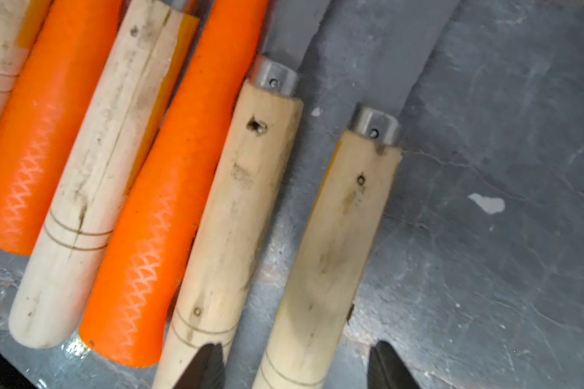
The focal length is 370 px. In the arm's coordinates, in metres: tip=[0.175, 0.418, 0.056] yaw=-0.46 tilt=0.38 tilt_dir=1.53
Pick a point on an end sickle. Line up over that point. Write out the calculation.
End sickle: at (320, 269)
Where the gripper would land: (310, 315)
Error right in the image ~ 0.003 m
Error up in the image ~ 0.014 m
Image right, in the arm's axes = (cos(yaw), sin(yaw)) = (cos(-0.46), sin(-0.46)) = (0.896, -0.444)
Image up, in the arm's axes = (-sin(yaw), cos(yaw)) = (0.444, 0.896)
Move = error right * image right + error up * image up = 0.003 * (0.896, -0.444) + 0.014 * (0.444, 0.896) = (0.009, 0.011) m
Goal = tip + move = (0.175, 0.418) + (0.009, 0.011) = (0.184, 0.429) m
Distance to move = sqrt(0.009**2 + 0.011**2) = 0.014 m
Lined up before the move (within 0.02 m)? 0.014 < 0.02, so yes
